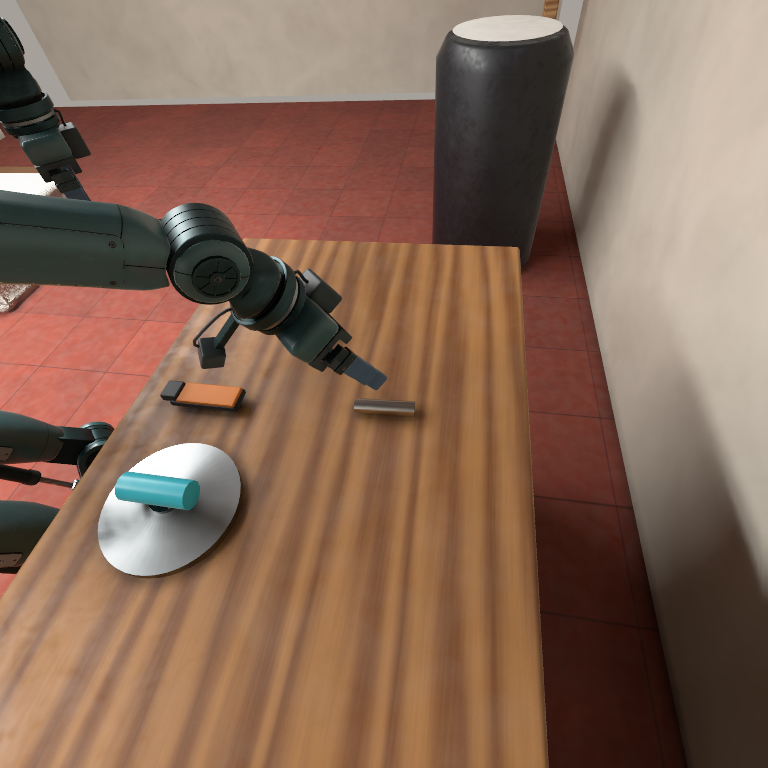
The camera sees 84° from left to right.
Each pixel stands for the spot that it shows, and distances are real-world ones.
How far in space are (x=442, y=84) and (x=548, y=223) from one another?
1.116 meters

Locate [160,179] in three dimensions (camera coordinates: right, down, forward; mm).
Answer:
(-1684, -1540, 3208)

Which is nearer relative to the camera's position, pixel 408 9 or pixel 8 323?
pixel 8 323

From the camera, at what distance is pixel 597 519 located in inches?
53.13

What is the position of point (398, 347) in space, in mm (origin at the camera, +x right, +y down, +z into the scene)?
(25, -62, 720)

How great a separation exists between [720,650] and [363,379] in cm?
102.8

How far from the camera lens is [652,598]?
1.197 m

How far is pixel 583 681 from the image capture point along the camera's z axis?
108.8 centimetres

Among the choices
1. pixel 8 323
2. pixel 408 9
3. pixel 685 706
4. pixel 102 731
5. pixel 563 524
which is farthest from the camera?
pixel 408 9

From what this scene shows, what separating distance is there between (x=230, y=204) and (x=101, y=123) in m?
2.481

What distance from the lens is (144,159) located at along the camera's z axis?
347.7cm

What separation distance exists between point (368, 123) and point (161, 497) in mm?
3940

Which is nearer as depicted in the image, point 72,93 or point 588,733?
point 588,733

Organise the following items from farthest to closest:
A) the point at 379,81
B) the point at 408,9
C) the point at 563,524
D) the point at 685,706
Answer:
the point at 379,81 → the point at 408,9 → the point at 563,524 → the point at 685,706

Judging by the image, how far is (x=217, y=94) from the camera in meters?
4.381

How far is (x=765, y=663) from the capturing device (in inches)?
30.53

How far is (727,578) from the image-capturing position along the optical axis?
2.940 ft

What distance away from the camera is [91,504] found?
22.45 inches

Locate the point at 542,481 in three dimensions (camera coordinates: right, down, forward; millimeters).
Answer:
(538, 331, 1444)

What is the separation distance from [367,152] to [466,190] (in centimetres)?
178.3

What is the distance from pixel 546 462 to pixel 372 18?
415.7 centimetres

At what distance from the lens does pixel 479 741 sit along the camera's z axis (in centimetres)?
38.9

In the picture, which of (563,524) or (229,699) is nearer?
(229,699)
